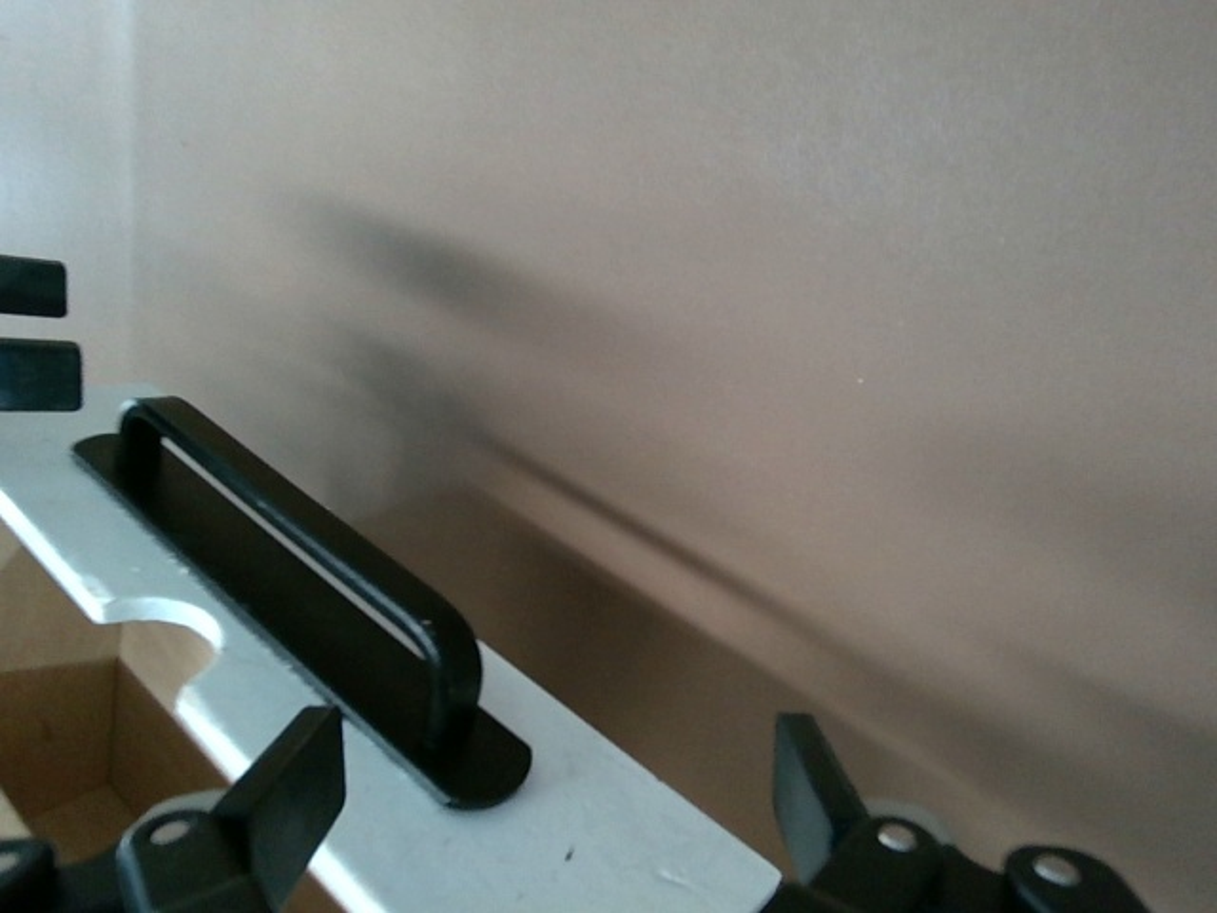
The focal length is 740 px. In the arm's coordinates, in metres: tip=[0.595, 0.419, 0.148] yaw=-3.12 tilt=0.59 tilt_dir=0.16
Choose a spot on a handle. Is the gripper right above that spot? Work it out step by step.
Handle: pixel (286, 571)
Spot straight below the gripper: (792, 551)
Gap right in the picture ≈ -0.108 m
Gap up in the picture ≈ 0.015 m, ignoring height (the point only appears below the landing spot because of the viewpoint)
Picture right, in the arm's axes = (cos(yaw), sin(yaw)) = (cos(-3.12), sin(-3.12)) = (-1.000, -0.022)
Picture up, in the arm's axes = (-sin(yaw), cos(yaw)) = (0.022, -1.000)
Move = gap right * picture right + gap up * picture up = -0.108 * (-1.000, -0.022) + 0.015 * (0.022, -1.000) = (0.108, -0.013) m
New position = tip + move = (0.595, 0.419) + (0.108, -0.013) = (0.703, 0.406) m
Length of the move = sqrt(0.108^2 + (-0.013)^2) = 0.109 m
Lined up (within 0.02 m)? 0.109 >= 0.02, so no
